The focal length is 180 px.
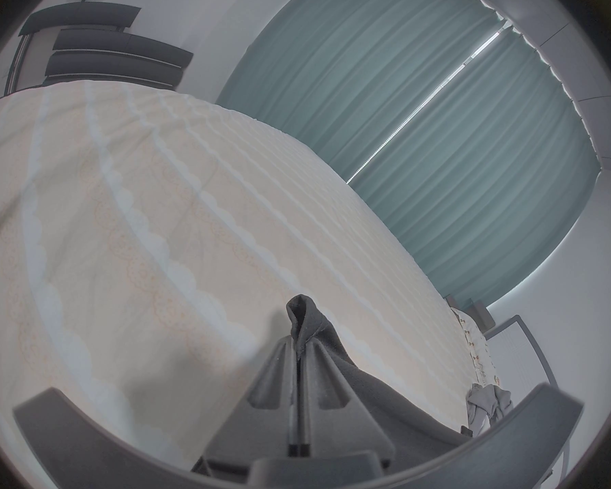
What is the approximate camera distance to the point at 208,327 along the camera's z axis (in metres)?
0.09

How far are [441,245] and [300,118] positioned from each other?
1495mm

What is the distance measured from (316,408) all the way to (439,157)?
58.31 inches

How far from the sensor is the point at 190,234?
127mm

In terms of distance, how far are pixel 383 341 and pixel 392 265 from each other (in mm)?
332

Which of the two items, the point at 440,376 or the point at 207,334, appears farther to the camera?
the point at 440,376

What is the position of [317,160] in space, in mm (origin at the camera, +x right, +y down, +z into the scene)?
(67, -438, 879)

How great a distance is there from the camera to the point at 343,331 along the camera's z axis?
6.86 inches

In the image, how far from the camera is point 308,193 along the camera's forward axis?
0.38m

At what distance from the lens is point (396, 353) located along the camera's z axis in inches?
8.33

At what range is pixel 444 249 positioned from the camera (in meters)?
1.18

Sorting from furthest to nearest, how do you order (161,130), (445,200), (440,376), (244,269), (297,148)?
1. (445,200)
2. (297,148)
3. (440,376)
4. (161,130)
5. (244,269)

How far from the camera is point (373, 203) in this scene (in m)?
1.28

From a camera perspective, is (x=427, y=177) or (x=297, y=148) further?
(x=427, y=177)

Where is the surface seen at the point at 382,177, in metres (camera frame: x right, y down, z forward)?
(0.563, -0.490, 1.193)

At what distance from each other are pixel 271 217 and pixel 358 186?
121.3cm

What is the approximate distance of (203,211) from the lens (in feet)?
0.49

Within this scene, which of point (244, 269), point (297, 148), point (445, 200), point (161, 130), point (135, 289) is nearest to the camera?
point (135, 289)

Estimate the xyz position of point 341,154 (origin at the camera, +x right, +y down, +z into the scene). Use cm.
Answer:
(27.7, -67.5, 124.8)

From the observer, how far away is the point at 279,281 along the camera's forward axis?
0.530 feet

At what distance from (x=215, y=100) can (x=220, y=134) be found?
6.374ft

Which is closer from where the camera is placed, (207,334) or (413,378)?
(207,334)

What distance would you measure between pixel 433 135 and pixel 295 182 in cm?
124.4
